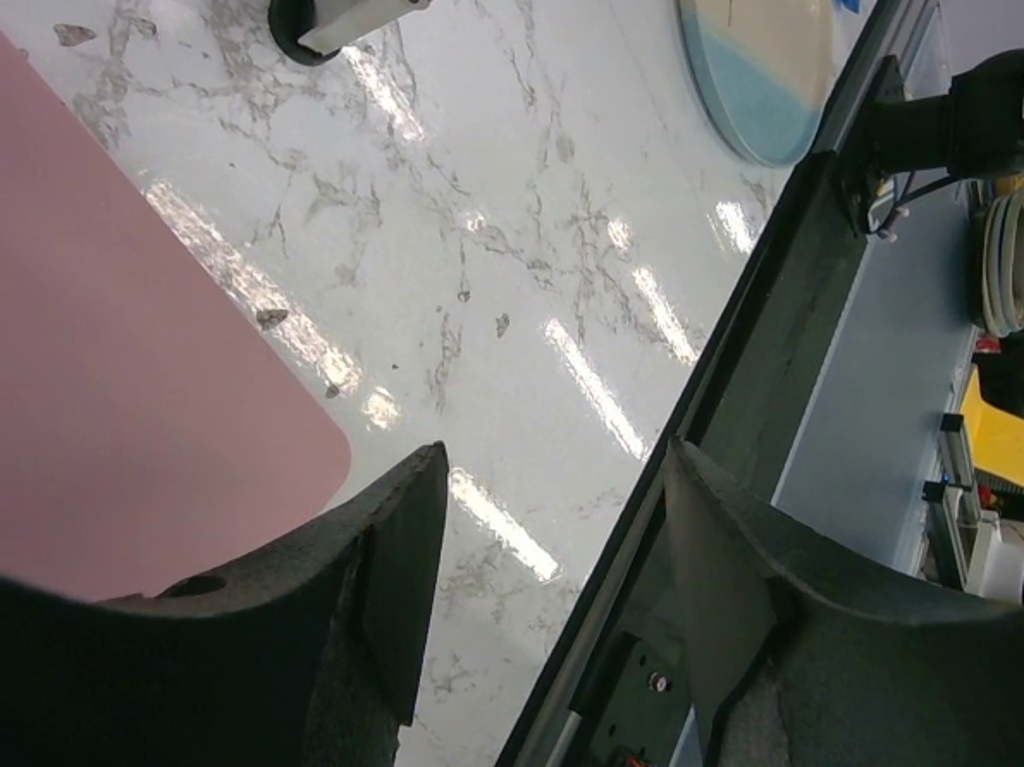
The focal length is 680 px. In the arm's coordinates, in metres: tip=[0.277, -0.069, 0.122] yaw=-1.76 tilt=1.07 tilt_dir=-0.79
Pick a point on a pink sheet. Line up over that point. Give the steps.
Pink sheet: at (166, 446)
Where the gripper would land: (326, 417)
Offset right in the picture ≈ -0.047 m
Offset up in the picture ≈ -0.003 m
Picture right, in the arm's axes = (cos(yaw), sin(yaw)) = (cos(-1.76), sin(-1.76)) = (-0.188, -0.982)
Picture up, in the arm's axes = (-sin(yaw), cos(yaw)) = (0.982, -0.188)
Move = offset right * picture right + offset up * picture up = -0.047 * (-0.188, -0.982) + (-0.003) * (0.982, -0.188) = (0.006, 0.047) m
Target = tip + move = (0.277, -0.069) + (0.006, 0.047) = (0.283, -0.022) m
Length of the move = sqrt(0.006^2 + 0.047^2) = 0.047 m
Lined up to begin with (within 0.02 m)? 0.047 >= 0.02, so no
